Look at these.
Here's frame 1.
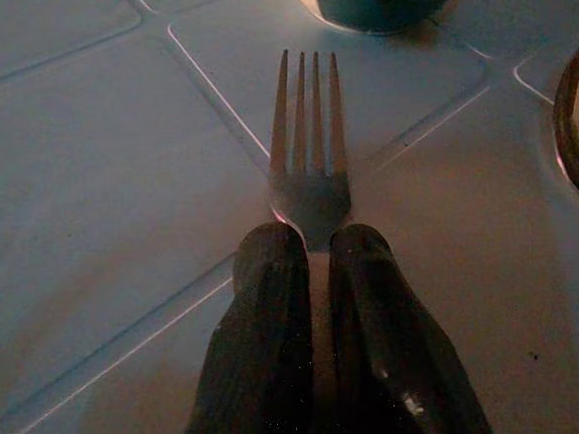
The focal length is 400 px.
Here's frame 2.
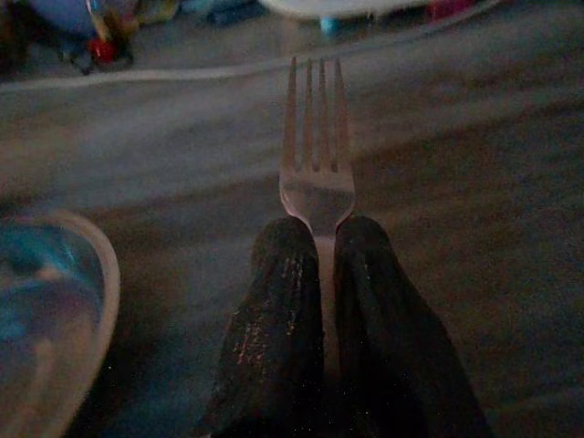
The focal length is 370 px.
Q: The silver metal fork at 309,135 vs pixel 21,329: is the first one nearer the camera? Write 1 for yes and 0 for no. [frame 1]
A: 0
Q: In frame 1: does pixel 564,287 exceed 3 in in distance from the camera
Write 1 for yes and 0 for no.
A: 1
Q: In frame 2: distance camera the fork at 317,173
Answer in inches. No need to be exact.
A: 5 in
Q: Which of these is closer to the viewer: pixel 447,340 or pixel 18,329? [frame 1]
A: Pixel 447,340
